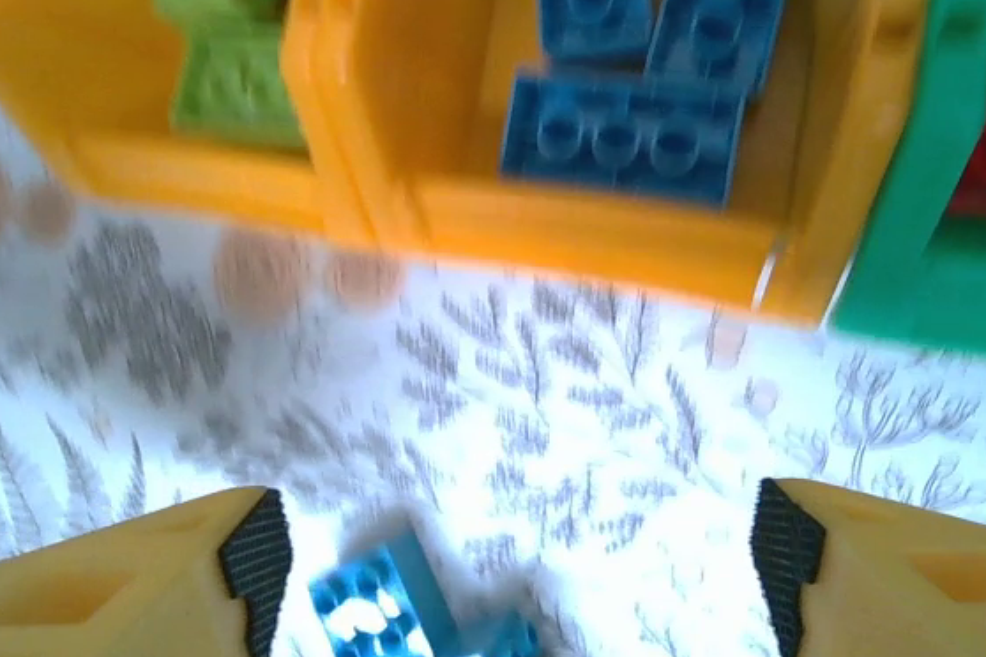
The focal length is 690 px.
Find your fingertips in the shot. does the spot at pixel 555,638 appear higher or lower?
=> Lower
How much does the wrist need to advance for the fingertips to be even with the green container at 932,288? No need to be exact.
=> Roughly 0.06 m
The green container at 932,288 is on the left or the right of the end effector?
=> Right
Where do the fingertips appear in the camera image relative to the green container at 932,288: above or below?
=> Below
